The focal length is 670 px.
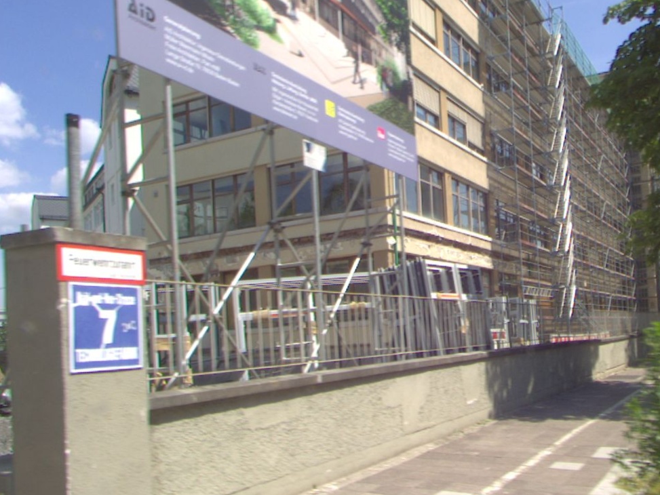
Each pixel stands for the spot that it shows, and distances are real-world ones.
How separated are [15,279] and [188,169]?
28869 millimetres

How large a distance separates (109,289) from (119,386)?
562 millimetres

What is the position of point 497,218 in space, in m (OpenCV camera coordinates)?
(10.84, -1.84, 42.21)

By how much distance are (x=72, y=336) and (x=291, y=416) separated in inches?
86.1

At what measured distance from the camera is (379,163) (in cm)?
858

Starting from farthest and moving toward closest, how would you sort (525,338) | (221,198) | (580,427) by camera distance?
(221,198) > (525,338) > (580,427)

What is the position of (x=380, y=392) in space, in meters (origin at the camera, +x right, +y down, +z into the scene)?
(0.53, 1.45, 6.87)

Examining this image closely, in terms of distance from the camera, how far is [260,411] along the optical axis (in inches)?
211

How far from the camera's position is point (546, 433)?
820 centimetres

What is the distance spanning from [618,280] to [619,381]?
55.0 m

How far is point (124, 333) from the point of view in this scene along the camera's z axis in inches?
167

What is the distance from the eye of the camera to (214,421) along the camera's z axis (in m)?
4.91

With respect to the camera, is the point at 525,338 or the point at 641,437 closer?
the point at 641,437

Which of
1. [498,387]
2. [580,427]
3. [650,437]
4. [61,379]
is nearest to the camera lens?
[61,379]

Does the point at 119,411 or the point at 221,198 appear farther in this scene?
the point at 221,198

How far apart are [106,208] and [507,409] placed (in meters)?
65.9

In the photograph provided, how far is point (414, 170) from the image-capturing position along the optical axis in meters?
9.39

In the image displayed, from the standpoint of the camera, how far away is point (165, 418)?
4563 millimetres

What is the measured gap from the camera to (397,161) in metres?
8.96

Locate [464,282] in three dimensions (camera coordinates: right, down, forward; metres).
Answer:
(2.75, 0.67, 13.28)

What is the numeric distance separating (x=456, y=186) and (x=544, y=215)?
42.8 ft

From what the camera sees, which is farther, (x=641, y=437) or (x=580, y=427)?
(x=580, y=427)

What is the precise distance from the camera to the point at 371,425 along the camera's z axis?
6.68 meters
